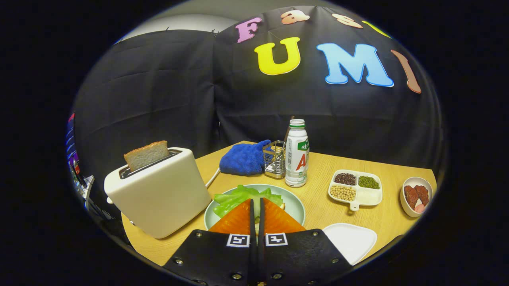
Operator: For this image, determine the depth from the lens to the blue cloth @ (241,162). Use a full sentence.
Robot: The distance from the camera to the blue cloth @ (241,162) comes out to 440 mm.
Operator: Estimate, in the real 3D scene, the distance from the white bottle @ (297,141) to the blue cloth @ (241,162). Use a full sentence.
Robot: The white bottle @ (297,141) and the blue cloth @ (241,162) are 219 mm apart.
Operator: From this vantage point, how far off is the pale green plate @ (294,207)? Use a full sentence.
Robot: As far as I can tell, the pale green plate @ (294,207) is 247 mm from the camera.
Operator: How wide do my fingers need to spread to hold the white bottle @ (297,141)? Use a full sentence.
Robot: The white bottle @ (297,141) has a width of 59 mm.
